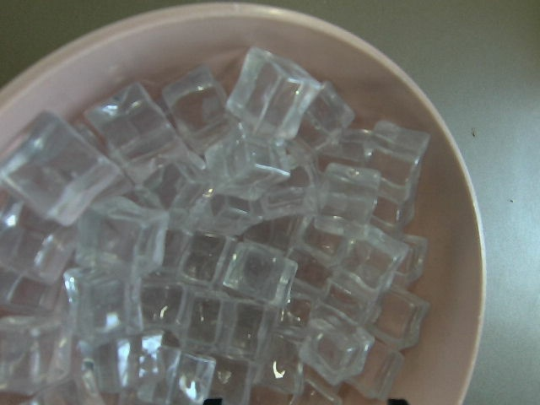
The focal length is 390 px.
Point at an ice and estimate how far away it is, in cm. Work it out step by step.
Location: (53, 172)
Opposite edges: (30, 206), (84, 140)
Size in pixels = sqrt((84 - 30)**2 + (206 - 140)**2) = 85 px
Real size ~ 2.3 cm
Distance = focal length * real size / size in pixels = 390 * 2.3 / 85 = 10.6 cm
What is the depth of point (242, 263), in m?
0.164
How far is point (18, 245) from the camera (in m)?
0.118
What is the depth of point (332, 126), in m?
0.156
